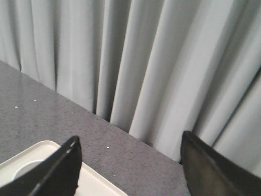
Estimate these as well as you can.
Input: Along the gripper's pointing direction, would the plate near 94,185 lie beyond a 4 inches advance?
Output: Yes.
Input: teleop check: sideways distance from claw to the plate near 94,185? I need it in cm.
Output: Left: 8.9 centimeters.
